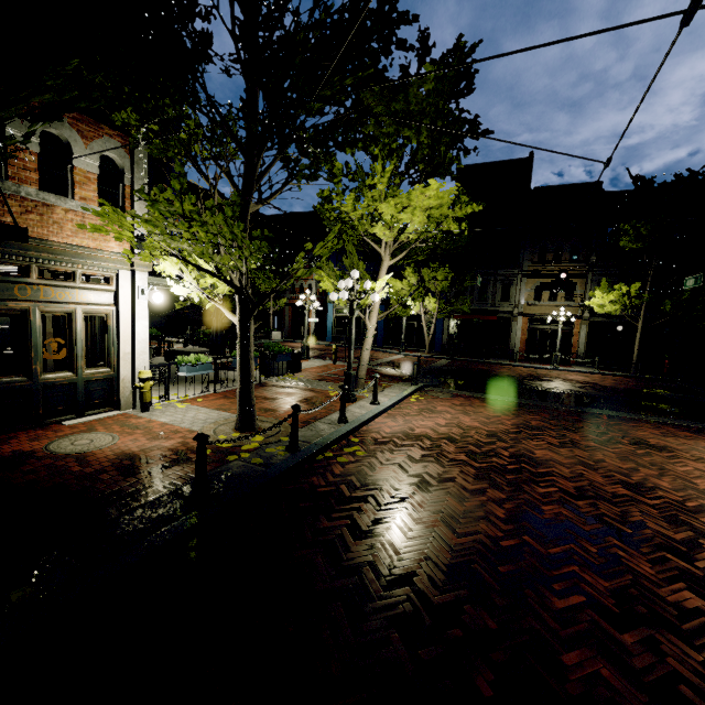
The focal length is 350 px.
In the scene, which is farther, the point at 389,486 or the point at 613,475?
the point at 613,475

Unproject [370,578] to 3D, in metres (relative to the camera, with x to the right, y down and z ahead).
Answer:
(0.18, 2.24, 3.48)

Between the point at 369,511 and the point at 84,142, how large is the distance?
853cm

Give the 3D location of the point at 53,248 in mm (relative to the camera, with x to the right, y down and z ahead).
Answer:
(-5531, -1925, 6520)

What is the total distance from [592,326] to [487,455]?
22425 mm

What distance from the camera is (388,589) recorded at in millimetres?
3355

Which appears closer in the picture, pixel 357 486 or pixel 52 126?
pixel 357 486

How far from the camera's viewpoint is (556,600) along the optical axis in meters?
3.33

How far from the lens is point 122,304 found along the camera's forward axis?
780 centimetres

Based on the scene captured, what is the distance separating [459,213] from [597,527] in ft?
26.6

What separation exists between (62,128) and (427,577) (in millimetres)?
9318

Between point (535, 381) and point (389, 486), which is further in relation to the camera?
point (535, 381)

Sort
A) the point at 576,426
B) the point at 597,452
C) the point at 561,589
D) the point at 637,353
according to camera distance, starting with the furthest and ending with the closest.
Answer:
the point at 637,353 → the point at 576,426 → the point at 597,452 → the point at 561,589

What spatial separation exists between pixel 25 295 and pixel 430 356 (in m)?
21.2

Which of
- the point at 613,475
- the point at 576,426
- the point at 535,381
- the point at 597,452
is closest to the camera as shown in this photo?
the point at 613,475

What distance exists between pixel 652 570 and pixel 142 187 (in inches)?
306

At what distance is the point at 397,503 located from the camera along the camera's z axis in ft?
16.1

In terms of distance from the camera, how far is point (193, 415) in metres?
7.96

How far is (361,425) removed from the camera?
26.8 ft

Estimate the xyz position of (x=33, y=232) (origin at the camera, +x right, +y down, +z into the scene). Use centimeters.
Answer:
(-568, -213, 628)

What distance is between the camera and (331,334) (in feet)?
106

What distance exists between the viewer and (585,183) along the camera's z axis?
23594 mm

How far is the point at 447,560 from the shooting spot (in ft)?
12.5
